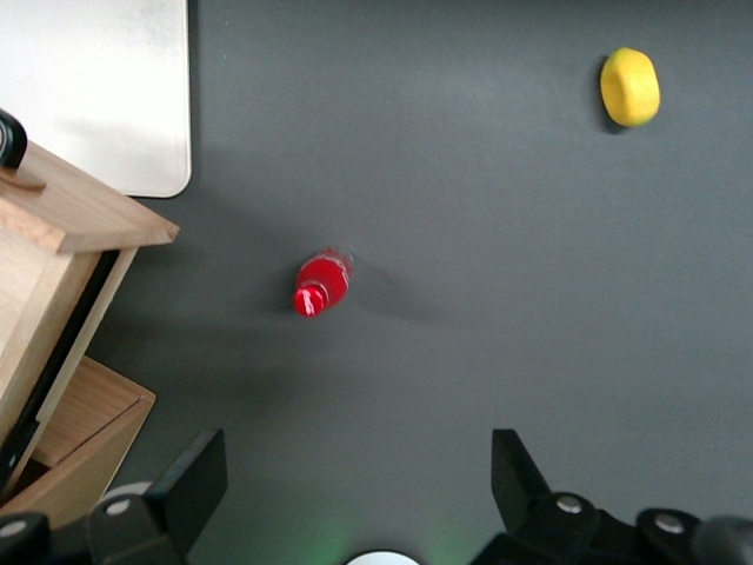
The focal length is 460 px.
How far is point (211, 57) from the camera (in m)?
0.532
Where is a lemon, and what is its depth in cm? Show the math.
Position in the image: (631, 94)
Opposite edges: (619, 48), (639, 124)
Apparent span = √((639 − 619)² + (124 − 48)²) = 79 px
Physical span ≈ 8.9 cm
Depth = focal length × physical span ÷ apparent span = 460 × 8.9 ÷ 79 = 51.8 cm
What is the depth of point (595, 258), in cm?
58.1
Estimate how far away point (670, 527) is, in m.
0.086
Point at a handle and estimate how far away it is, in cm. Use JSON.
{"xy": [14, 140], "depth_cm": 30.4}
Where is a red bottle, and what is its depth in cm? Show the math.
Position in the image: (322, 281)
Opposite edges: (297, 276), (347, 289)
Apparent span = √((347 − 297)² + (289 − 276)²) = 52 px
Physical span ≈ 5.1 cm
Depth = focal length × physical span ÷ apparent span = 460 × 5.1 ÷ 52 = 45.1 cm
